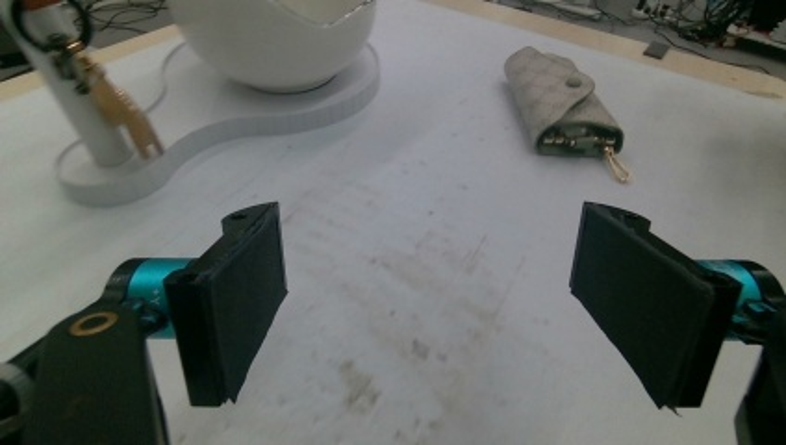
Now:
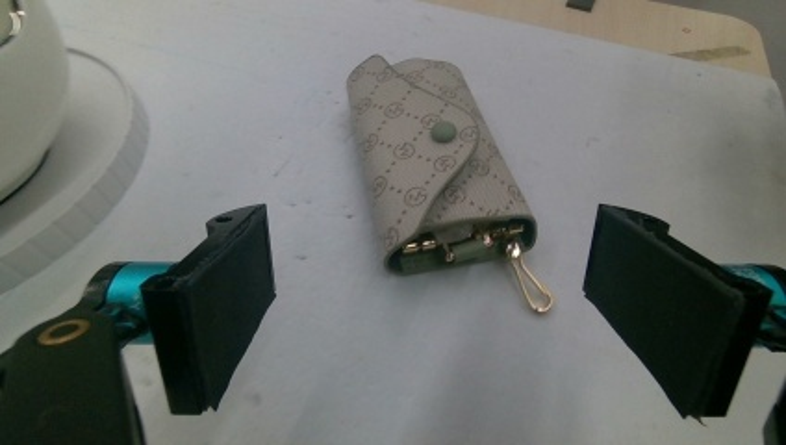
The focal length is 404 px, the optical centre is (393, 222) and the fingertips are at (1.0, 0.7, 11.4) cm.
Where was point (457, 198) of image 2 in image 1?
[581, 112]
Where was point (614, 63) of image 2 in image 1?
[676, 82]
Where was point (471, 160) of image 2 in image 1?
[588, 98]
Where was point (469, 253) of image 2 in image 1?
[584, 143]
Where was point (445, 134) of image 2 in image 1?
[575, 83]
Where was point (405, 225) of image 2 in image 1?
[552, 117]
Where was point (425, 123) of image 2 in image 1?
[562, 78]
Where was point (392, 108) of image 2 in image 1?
[540, 71]
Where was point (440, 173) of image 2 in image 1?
[572, 98]
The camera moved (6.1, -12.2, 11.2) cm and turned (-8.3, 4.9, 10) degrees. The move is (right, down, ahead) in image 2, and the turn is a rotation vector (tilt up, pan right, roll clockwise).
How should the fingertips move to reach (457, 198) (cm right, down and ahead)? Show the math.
Same point in image 1: (581, 112)
Lens distortion: small
Without the rotation = (581, 112) rotated by (8.3, -4.9, -10) degrees = (523, 22)
Parallax in y = 22 − 198 = -176 px
Pixels from centre = 22 − 222 = -200 px
Depth = (focal length × move down − pixels from centre × move ahead) / parallax = (404 × (-12.2) − (-200) × 11.2) / (-176) = (-4928.8 − (-2240)) / (-176) = -2688.8 / (-176) = 15.3 cm
Right of the camera = (x − centre x) × depth / focal length = (457 − 393) × 15.3 / 404 = 2.4 cm
Down from the camera = (y − centre y) × depth / focal length = (198 − 222) × 15.3 / 404 = -0.9 cm
Offset = (right, down, depth) − fingertips = (2.4, -0.9, 15.3) − (1.0, 0.7, 11.4) = (1.4, -1.6, 3.9) cm
Would closing now pinch that exact spot? no
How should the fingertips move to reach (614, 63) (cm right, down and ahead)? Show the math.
Same point in image 1: (676, 82)
Lens distortion: small
Without the rotation = (676, 82) rotated by (8.3, -4.9, -10) degrees = (612, -24)
Parallax in y = -24 − 63 = -87 px
Pixels from centre = -24 − 222 = -246 px
Depth = (focal length × move down − pixels from centre × move ahead) / parallax = (404 × (-12.2) − (-246) × 11.2) / (-87) = (-4928.8 − (-2755.2)) / (-87) = -2173.6 / (-87) = 25.0 cm
Right of the camera ≈ 13.9 cm
Down from the camera ≈ -9.9 cm
Offset = (right, down, depth) − fingertips = (13.9, -9.9, 25.0) − (1.0, 0.7, 11.4) = (12.9, -10.6, 13.6) cm
Would closing now pinch that exact spot? no
